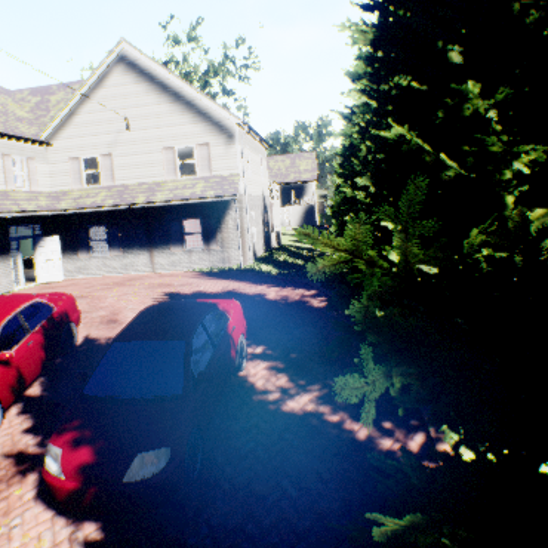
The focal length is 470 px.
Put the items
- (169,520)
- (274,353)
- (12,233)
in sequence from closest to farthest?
1. (169,520)
2. (274,353)
3. (12,233)

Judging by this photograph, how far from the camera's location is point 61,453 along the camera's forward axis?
598 cm

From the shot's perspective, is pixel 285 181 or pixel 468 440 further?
pixel 285 181

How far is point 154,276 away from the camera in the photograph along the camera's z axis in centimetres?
2154

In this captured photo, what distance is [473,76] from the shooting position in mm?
2992

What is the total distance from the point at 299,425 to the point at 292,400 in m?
0.71

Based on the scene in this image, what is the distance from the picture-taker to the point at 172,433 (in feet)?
20.0

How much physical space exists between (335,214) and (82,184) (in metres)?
28.3

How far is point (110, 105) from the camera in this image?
22.4 m

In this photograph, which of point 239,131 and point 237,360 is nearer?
point 237,360

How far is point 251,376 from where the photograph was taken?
29.9 feet

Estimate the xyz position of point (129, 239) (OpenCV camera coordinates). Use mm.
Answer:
(-7342, -1805, 23336)

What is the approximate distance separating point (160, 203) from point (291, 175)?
1910 inches

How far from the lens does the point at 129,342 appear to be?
24.4ft

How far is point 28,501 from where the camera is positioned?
251 inches

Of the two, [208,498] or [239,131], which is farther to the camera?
[239,131]

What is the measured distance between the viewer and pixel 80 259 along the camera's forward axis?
78.1 feet

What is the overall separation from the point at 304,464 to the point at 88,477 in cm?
286

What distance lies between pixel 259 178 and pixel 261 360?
20281 mm

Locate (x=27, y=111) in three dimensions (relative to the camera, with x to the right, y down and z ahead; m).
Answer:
(-14.15, -9.32, 25.56)

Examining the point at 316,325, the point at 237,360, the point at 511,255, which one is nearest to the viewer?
the point at 511,255

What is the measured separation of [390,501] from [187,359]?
4323 millimetres

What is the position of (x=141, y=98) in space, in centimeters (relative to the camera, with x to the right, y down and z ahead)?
(-650, -860, 2218)
